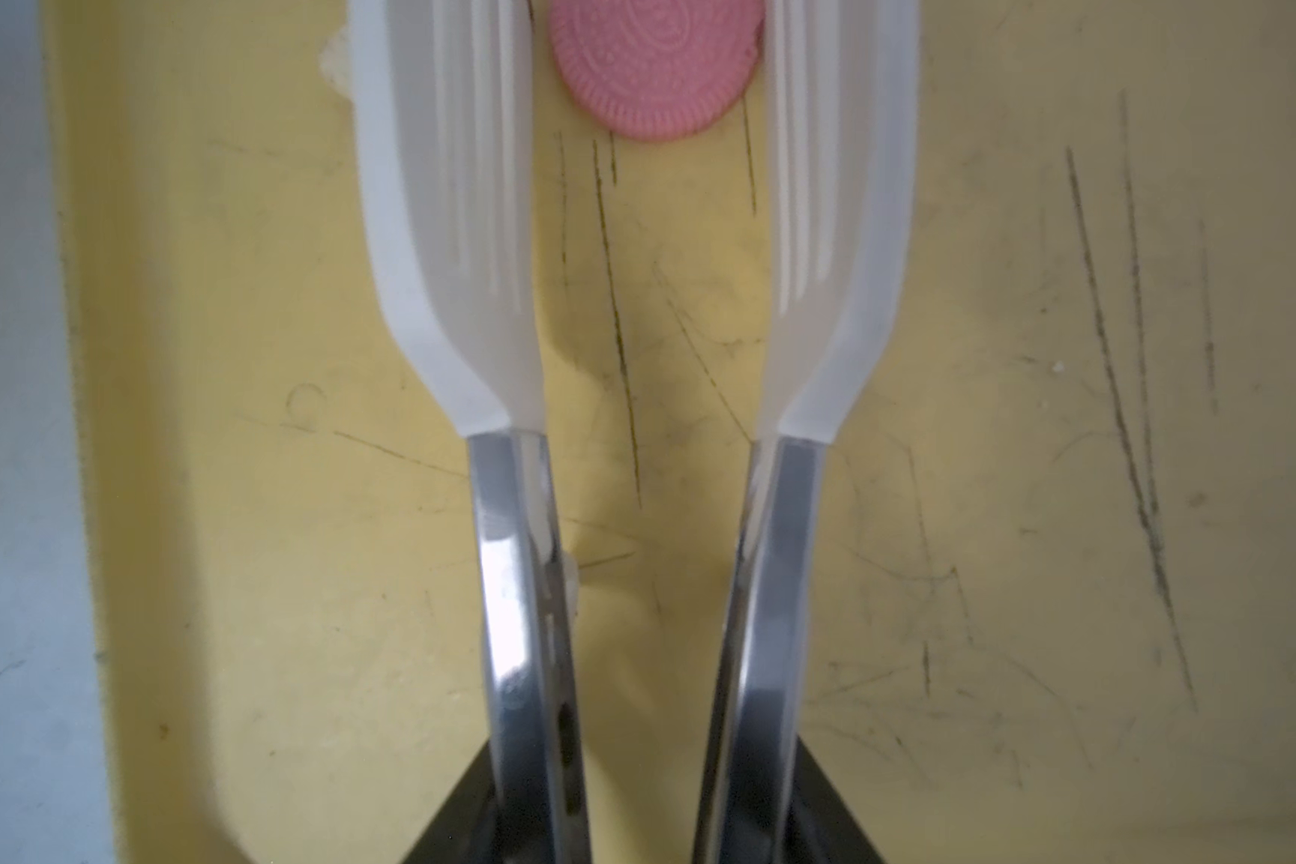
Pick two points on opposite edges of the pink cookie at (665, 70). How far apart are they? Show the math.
True size ≈ 3.9 cm
Endpoints: (558, 70), (753, 70)
Apparent size = 753 - 558 = 195 px
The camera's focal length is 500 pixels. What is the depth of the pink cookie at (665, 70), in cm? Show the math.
Distance = focal length × true size / apparent size = 500 × 3.9 / 195 = 10.0 cm
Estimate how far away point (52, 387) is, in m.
0.10
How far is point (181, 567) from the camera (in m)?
0.10
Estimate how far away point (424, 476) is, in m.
0.10
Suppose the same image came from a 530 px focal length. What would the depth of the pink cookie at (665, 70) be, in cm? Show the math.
Distance = focal length × true size / apparent size = 530 × 3.9 / 195 = 10.6 cm
